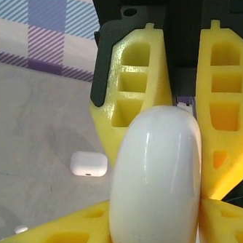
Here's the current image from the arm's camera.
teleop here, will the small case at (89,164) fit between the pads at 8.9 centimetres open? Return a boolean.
True
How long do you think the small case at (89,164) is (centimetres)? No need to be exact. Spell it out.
Six centimetres.
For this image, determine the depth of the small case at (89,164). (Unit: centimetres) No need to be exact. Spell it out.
Forty-six centimetres.
